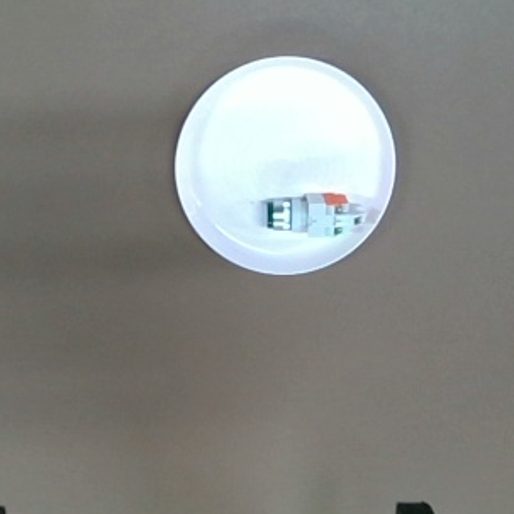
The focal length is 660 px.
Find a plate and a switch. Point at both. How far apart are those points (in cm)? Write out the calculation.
Plate: at (285, 122), depth ~ 55.0 cm
Switch: at (314, 212), depth ~ 54.3 cm
Gap across the image ~ 8.0 cm
Depth gap = 55.0 - 54.3 = 0.7 cm
Straight-line distance = sqrt(gap across the image**2 + depth gap**2) = sqrt(8.0**2 + 0.7**2) = 8.0 cm
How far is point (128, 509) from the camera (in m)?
0.698
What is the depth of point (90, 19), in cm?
52.8
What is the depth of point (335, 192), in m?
0.569
